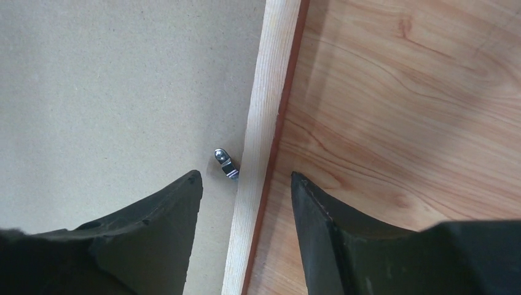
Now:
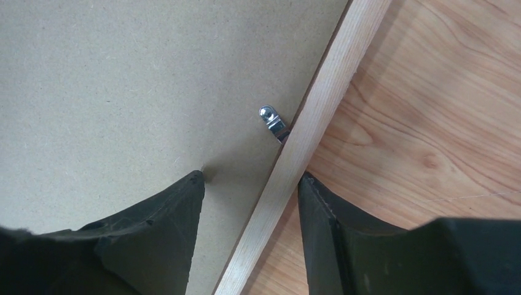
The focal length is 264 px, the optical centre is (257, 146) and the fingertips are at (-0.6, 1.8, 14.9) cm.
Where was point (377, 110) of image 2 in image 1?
[340, 157]
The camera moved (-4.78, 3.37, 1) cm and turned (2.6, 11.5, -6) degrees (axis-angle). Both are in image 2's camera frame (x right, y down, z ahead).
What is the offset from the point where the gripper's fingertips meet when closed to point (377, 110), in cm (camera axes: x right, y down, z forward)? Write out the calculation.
Match in image 1: (340, 157)
Lens distortion: small
Without the rotation = (340, 157) rotated by (-2.6, -11.5, 6) degrees = (283, 174)
Parallax in x = 283 - 377 = -94 px
Pixels from centre = 283 - 257 = 26 px
Depth = (focal length × move right - pixels from centre × move ahead) / parallax = (264 × (-4.78) - 26 × 1) / (-94) = (-1261.92 - 26) / (-94) = -1287.92 / (-94) = 13.7 cm
Right of the camera = (x - centre x) × depth / focal length = (377 - 257) × 13.7 / 264 = 6.2 cm
Down from the camera = (y - centre y) × depth / focal length = (110 - 146) × 13.7 / 264 = -1.9 cm
From the fingertips = (right, down, depth) - fingertips = (6.2, -1.9, 13.7) - (-0.6, 1.8, 14.9) = (6.8, -3.7, -1.2) cm
If I closed now, would that point be between the fingertips? no
